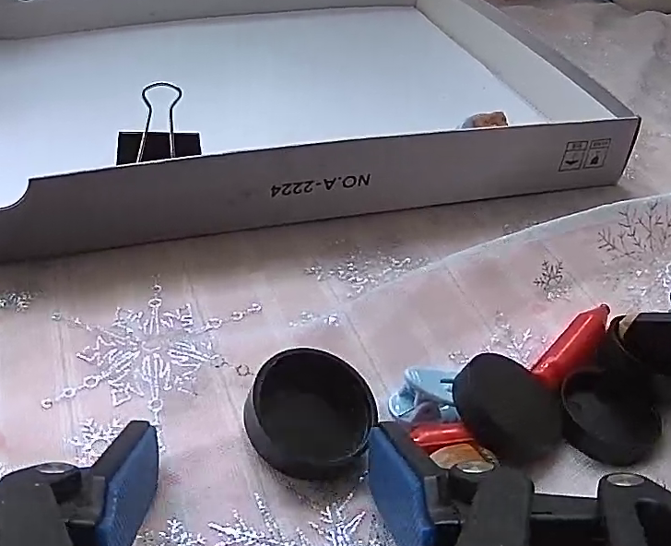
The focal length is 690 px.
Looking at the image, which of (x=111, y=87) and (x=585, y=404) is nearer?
(x=585, y=404)

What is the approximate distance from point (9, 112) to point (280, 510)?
0.237m

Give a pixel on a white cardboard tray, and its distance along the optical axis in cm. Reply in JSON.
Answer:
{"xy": [271, 197], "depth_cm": 23.7}

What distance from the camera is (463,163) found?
25.7cm

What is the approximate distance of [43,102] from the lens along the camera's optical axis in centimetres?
30.5

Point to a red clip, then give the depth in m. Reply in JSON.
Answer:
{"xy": [570, 345], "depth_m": 0.201}

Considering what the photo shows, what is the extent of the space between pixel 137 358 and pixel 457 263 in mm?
110

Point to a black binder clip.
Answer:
(160,142)

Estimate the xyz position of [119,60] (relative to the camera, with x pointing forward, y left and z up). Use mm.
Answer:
(350, 116, 117)

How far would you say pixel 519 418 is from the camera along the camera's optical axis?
17.4 centimetres

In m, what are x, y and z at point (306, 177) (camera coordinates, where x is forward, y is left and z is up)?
(0.236, 0.010, 0.033)

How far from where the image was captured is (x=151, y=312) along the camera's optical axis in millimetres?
207

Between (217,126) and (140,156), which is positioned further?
(217,126)

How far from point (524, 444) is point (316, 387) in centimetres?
5.6

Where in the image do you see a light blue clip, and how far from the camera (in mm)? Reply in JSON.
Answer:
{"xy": [423, 386], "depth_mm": 175}

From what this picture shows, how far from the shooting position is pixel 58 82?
12.69 inches

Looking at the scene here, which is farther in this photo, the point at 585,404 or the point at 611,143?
the point at 611,143

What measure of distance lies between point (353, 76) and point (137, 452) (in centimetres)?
26.7

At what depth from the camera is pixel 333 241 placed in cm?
24.5

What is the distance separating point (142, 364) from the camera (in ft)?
0.626

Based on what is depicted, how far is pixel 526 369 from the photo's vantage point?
0.670 ft
